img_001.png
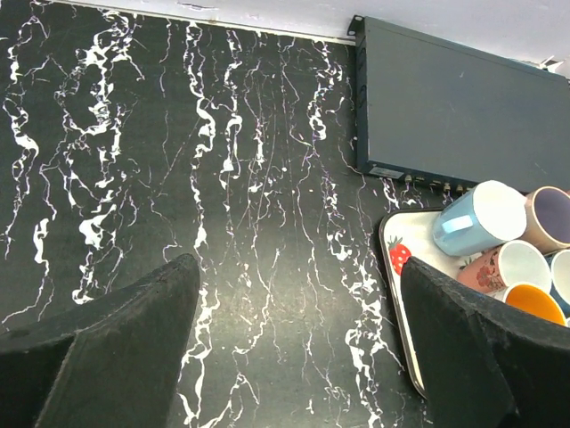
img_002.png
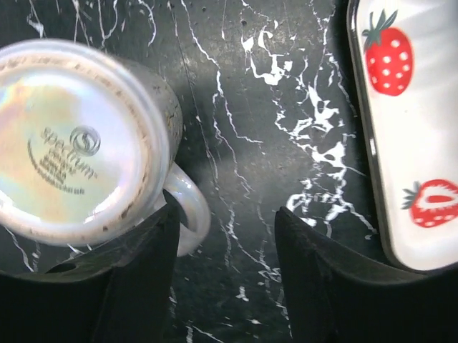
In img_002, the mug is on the left.
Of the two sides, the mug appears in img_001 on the right.
